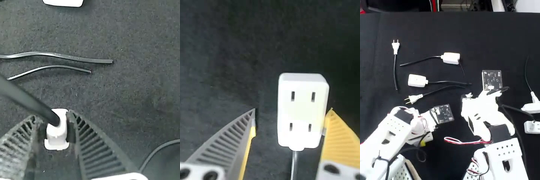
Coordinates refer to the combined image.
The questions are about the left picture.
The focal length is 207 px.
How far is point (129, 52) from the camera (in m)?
0.210
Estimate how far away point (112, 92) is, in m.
0.202
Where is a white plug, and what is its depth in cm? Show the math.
Location: (57, 139)
Endpoints: (46, 129), (67, 129)
Apparent span = 67 - 46 = 21 px
Actual span ≈ 1.2 cm
Depth = focal length * actual span / apparent span = 207 * 1.2 / 21 = 11.8 cm
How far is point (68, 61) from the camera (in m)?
0.219
